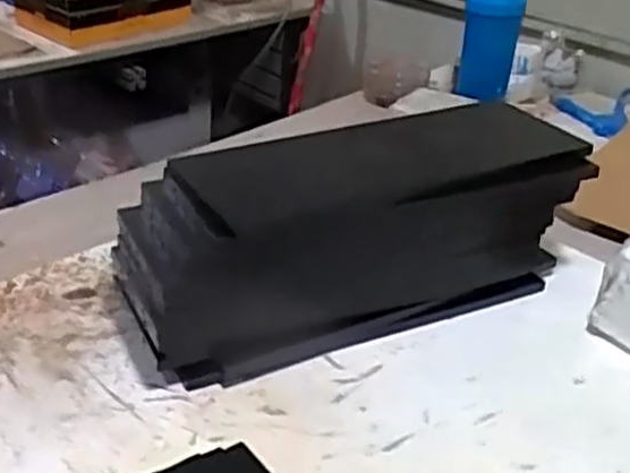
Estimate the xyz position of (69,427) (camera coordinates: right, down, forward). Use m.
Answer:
(-0.198, 0.154, 0.643)

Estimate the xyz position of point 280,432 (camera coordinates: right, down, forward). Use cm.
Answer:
(-2.8, 15.9, 65.0)

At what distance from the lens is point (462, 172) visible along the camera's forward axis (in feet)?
2.459

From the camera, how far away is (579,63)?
147.6 cm

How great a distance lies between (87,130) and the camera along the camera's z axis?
7.862 ft

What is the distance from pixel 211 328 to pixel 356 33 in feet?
5.132

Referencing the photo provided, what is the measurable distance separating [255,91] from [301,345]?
1.631 metres

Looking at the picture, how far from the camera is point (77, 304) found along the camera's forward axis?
2.608 feet

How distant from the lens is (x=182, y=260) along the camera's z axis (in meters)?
0.634

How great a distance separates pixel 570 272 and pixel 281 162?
37.5cm

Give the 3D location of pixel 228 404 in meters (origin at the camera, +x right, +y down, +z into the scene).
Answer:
(-0.074, 0.142, 0.679)

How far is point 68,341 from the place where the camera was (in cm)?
74.4

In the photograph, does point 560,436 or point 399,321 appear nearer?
point 560,436

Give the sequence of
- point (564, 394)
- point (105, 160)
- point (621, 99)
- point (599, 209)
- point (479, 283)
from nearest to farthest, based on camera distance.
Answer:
point (564, 394) < point (479, 283) < point (599, 209) < point (621, 99) < point (105, 160)

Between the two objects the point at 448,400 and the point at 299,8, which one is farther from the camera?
the point at 299,8

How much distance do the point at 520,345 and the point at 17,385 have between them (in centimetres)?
46.9

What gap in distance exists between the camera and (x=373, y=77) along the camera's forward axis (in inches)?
54.08

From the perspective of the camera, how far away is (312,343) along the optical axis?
0.725m

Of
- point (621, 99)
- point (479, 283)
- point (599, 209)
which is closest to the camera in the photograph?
point (479, 283)

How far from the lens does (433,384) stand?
73.2 centimetres

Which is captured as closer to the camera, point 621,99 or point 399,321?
point 399,321

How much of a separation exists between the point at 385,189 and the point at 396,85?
2.109 feet

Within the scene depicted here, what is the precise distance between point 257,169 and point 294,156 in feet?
0.130
